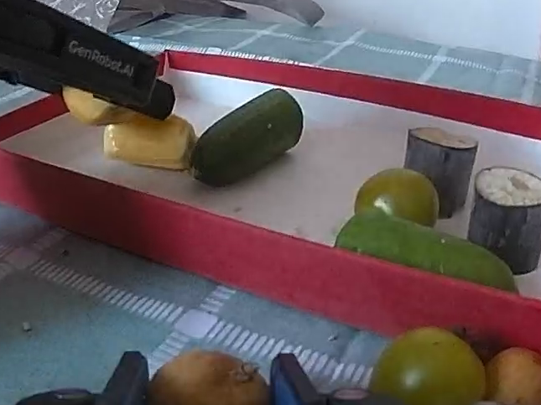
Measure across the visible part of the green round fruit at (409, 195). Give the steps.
True size ~ 3.4 cm
Edges: (360, 187), (438, 201)
Size in pixels = sqrt((438 - 360)**2 + (201 - 187)**2) = 79 px
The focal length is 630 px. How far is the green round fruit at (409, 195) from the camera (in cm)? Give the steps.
Depth = focal length * true size / size in pixels = 630 * 3.4 / 79 = 27.1 cm
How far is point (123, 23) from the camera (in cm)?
62.8
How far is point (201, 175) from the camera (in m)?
0.30
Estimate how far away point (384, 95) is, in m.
0.37
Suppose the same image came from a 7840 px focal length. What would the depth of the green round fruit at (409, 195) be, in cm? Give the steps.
Depth = focal length * true size / size in pixels = 7840 * 3.4 / 79 = 337.4 cm
